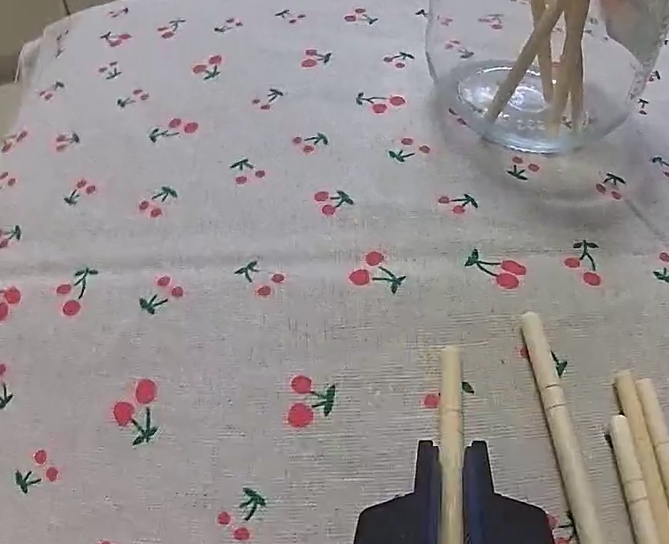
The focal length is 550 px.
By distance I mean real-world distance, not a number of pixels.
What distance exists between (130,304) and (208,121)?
84 millimetres

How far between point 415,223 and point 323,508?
0.092 metres

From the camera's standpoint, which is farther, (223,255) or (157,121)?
(157,121)

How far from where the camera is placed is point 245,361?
146 millimetres

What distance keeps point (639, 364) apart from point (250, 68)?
19.2 centimetres

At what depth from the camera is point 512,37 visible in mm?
152

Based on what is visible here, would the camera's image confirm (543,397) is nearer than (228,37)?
Yes

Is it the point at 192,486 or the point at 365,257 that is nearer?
the point at 192,486

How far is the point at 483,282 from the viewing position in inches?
6.21

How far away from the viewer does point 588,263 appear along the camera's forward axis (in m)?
0.161

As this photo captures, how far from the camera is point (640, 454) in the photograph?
0.121 meters

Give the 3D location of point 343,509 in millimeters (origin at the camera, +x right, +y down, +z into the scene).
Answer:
(1, 56, 121)

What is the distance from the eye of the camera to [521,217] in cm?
17.3

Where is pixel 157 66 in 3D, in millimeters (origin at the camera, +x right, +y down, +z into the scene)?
(-85, -94, 232)

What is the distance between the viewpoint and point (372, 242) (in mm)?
168

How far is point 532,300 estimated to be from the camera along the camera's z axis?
15.3cm

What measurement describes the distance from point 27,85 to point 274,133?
156 millimetres
